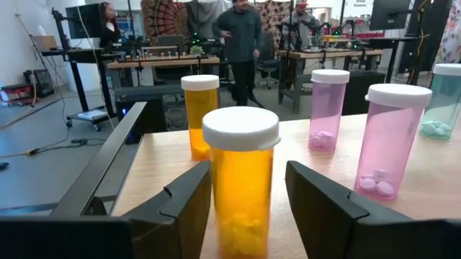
(1) If we only count the gripper's forward direction, how far is the pink bottle at (330, 79) from the fingertips?
Solution: 2.9 inches
(2) What's the move from fingertips to the orange medicine bottle at (240, 128), per gripper axis?
Solution: Left by 0.3 inches, up by 1.2 inches, back by 0.9 inches
(3) What left/right and up/down correction puts the pink bottle at (330, 79) dead ahead of the jaws?
Solution: Right by 2.4 inches, up by 1.3 inches
